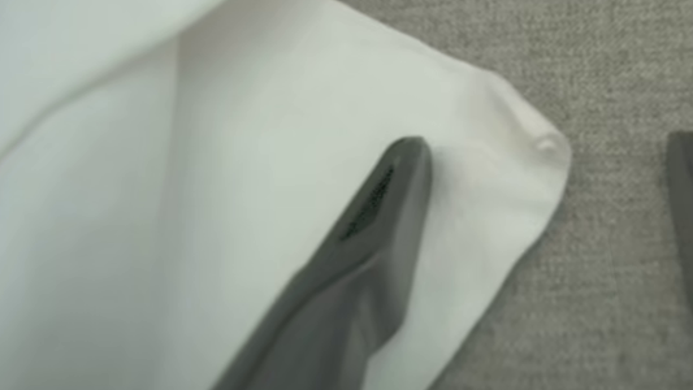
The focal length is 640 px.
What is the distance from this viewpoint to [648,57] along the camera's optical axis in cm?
10.0

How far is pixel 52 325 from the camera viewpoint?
10.0 centimetres

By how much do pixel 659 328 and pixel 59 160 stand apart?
0.285 feet

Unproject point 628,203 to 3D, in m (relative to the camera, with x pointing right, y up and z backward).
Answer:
(0.042, -0.002, -0.091)

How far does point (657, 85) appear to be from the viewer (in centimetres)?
9.7

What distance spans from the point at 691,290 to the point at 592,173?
24 mm

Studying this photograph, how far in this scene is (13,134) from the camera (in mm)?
104

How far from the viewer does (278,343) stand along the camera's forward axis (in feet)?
0.25

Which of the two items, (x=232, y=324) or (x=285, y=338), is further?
(x=232, y=324)

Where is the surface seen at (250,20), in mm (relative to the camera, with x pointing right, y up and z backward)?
(-18, 33, -126)

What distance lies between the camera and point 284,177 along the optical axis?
4.42 inches

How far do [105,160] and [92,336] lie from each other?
2.5cm

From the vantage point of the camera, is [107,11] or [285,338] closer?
[285,338]

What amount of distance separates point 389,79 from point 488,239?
0.114 feet

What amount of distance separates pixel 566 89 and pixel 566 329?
0.04m

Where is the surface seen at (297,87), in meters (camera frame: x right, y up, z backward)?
(-0.008, 0.019, -0.118)

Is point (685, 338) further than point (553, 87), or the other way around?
point (553, 87)

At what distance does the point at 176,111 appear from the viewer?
0.12 m

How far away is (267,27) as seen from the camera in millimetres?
125

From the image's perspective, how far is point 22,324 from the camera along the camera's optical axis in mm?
98
